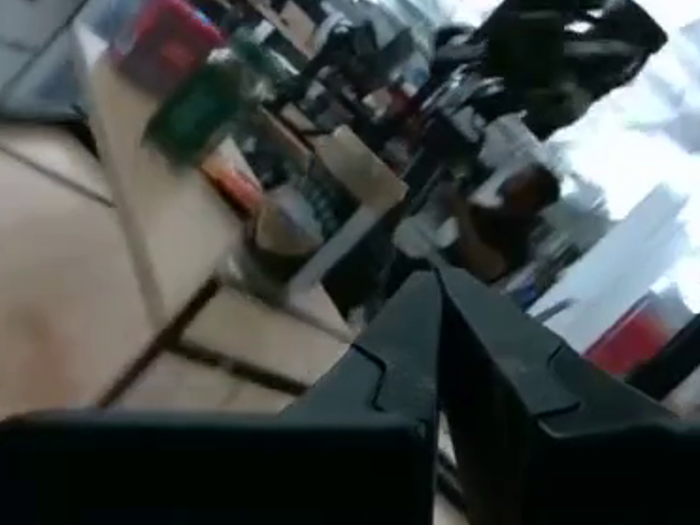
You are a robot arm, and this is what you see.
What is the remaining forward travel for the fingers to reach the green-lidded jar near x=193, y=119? 32.6 centimeters
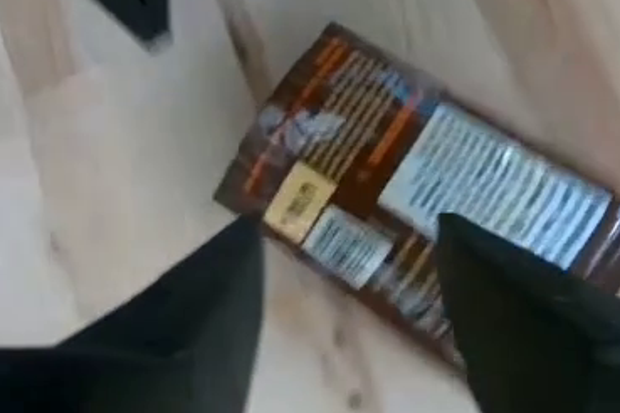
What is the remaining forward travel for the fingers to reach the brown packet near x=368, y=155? 8.2 centimeters
